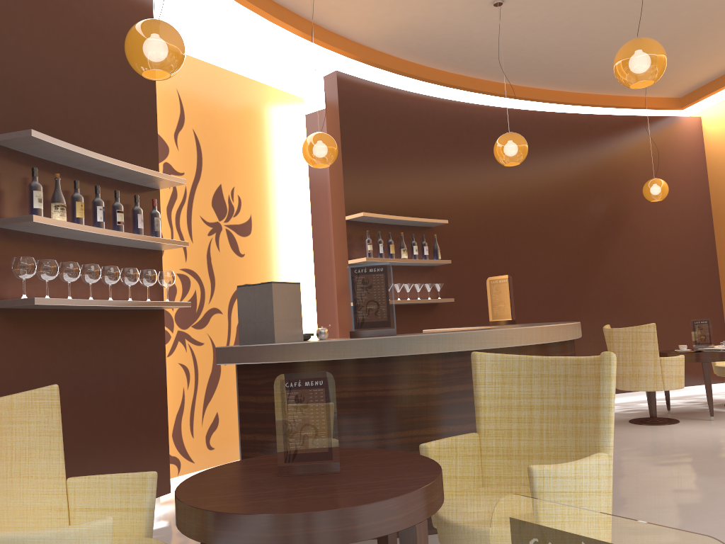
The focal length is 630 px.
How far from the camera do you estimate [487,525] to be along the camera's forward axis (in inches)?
83.2

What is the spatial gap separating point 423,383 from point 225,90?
4154 mm

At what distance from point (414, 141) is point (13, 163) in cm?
456

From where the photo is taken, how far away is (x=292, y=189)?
6.86m

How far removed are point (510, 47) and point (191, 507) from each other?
609 centimetres

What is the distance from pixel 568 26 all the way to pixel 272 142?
3.23 meters

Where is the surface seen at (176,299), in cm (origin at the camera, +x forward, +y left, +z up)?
(550, 163, -24)

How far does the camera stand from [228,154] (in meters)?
6.16

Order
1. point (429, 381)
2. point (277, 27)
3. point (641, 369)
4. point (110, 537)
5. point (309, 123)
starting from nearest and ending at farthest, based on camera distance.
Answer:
point (110, 537) < point (429, 381) < point (277, 27) < point (641, 369) < point (309, 123)

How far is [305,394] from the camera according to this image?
2.13 metres

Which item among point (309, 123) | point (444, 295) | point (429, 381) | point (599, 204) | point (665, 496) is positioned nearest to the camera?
point (429, 381)

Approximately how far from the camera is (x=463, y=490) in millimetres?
2583

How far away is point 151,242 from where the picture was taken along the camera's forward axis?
4111 millimetres

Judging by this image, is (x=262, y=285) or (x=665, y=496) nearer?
(x=262, y=285)

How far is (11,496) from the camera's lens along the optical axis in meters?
2.13

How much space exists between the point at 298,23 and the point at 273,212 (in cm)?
189

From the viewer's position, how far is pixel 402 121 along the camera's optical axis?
7041 mm

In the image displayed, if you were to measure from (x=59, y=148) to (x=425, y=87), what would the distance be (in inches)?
187

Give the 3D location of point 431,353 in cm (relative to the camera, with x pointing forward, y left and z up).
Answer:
(327, -36, -43)

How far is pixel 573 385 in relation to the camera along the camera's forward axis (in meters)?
2.49

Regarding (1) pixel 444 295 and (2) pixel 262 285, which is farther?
(1) pixel 444 295

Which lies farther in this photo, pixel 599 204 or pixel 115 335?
pixel 599 204

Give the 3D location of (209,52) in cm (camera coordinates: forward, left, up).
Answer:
(603, 146, 211)
